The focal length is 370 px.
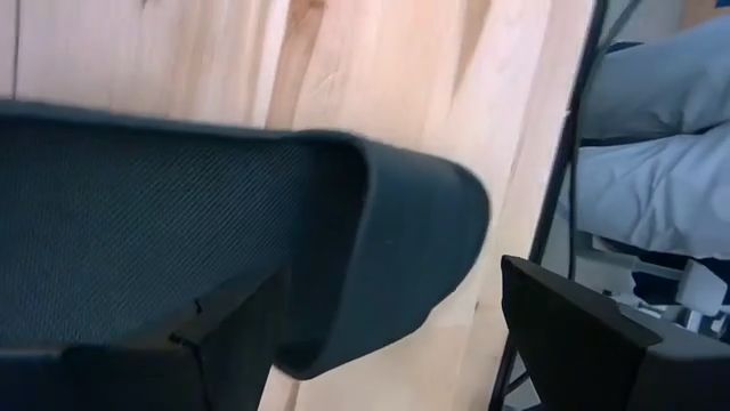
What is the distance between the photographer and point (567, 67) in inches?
11.06

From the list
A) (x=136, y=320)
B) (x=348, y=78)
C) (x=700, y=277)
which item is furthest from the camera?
(x=700, y=277)

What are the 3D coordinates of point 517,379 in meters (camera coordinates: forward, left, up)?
(0.321, -0.131, -0.149)

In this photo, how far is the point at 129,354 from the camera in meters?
0.044

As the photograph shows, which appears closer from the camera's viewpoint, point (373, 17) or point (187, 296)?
point (187, 296)

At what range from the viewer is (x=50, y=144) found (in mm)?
110

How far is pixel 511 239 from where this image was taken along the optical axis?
0.288m

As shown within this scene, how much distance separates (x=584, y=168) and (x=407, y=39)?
23.36 inches

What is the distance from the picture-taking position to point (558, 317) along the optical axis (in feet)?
0.251

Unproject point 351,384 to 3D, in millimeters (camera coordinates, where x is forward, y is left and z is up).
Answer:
(221, 9, -105)

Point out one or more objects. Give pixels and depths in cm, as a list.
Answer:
- textured footbed (126, 228): 12.4 cm

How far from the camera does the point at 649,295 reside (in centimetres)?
113.4

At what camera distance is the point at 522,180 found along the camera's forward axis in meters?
0.279

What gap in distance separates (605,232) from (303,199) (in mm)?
679

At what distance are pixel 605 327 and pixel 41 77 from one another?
166 millimetres

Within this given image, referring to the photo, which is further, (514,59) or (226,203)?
(514,59)

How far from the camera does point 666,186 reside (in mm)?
559

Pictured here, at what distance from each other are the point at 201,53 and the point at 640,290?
1418 mm
